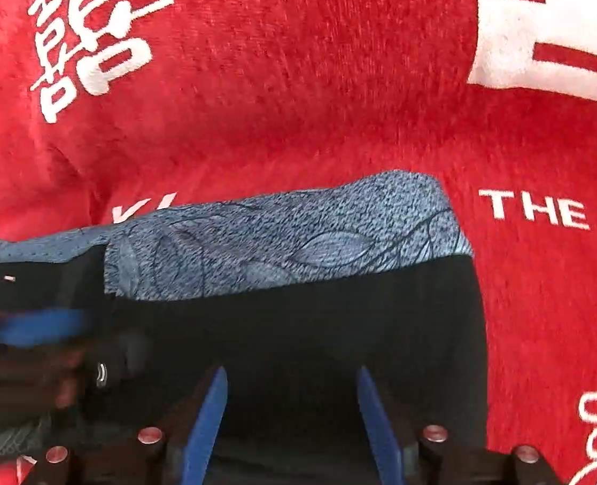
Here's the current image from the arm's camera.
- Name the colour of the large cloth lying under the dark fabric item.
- The large cloth is red.
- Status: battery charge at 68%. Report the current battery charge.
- The battery charge is at 68%.
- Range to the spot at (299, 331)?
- 15.8 centimetres
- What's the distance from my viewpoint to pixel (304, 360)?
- 15.1 centimetres
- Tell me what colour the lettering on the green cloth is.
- The cloth is red, with white lettering.
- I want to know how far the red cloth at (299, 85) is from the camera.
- 20.4 centimetres
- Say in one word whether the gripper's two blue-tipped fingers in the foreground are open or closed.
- Open
